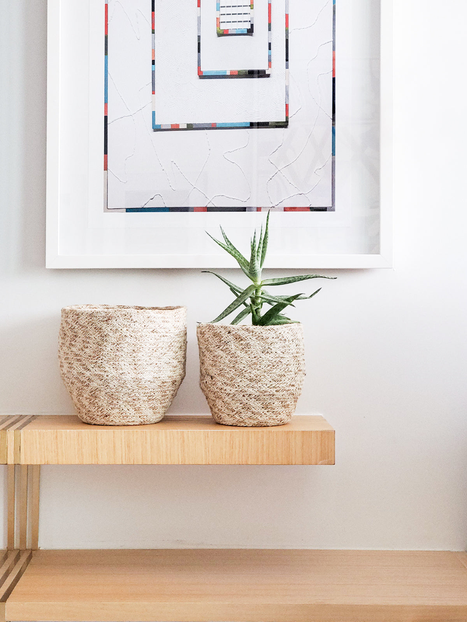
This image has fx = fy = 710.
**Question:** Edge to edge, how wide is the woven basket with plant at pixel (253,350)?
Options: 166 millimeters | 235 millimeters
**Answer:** 166 millimeters

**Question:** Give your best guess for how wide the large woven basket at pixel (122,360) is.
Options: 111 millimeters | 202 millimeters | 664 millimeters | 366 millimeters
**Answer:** 202 millimeters

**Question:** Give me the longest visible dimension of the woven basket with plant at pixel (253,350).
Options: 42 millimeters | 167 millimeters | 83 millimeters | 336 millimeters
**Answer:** 336 millimeters

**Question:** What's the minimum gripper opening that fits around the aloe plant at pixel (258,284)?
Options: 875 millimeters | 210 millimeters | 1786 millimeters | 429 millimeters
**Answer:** 210 millimeters

